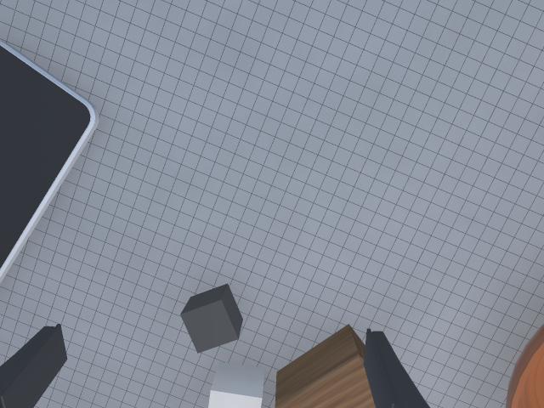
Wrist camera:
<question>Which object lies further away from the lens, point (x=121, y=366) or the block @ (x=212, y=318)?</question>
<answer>point (x=121, y=366)</answer>
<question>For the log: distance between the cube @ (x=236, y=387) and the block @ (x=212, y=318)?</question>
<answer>approx. 0.045m</answer>
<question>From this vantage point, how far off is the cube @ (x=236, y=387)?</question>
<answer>approx. 0.238m</answer>
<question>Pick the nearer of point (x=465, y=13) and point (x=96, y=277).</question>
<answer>point (x=465, y=13)</answer>
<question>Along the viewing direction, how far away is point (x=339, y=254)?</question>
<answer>approx. 0.246m</answer>
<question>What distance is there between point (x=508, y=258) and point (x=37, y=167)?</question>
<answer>approx. 0.279m</answer>
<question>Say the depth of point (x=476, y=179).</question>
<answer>approx. 0.236m</answer>
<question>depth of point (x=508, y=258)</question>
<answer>approx. 0.243m</answer>
